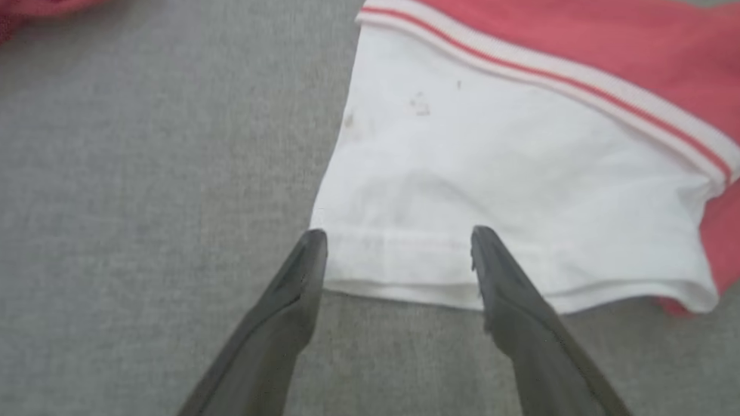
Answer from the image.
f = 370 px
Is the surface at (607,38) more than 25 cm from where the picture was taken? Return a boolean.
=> False
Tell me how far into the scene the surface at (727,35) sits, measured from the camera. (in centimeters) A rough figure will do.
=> I'd say 12 cm.
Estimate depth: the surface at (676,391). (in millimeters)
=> It's 109 mm away.
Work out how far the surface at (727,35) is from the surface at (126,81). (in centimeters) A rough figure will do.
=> About 23 cm apart.
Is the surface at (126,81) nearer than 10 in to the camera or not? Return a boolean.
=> True
